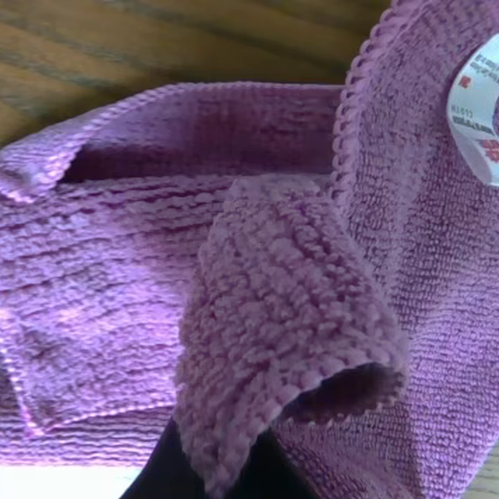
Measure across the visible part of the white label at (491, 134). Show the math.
True size ~ 4.5 cm
Endpoints: (481, 47), (498, 186)
Size in pixels = sqrt((498 - 481)**2 + (186 - 47)**2) = 140 px
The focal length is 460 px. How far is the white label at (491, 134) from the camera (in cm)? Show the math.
Depth = focal length * true size / size in pixels = 460 * 4.5 / 140 = 14.8 cm
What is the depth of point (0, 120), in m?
0.136
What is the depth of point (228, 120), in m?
0.138
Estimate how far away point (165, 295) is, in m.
0.134
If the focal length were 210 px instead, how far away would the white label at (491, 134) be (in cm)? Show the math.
Depth = focal length * true size / size in pixels = 210 * 4.5 / 140 = 6.8 cm
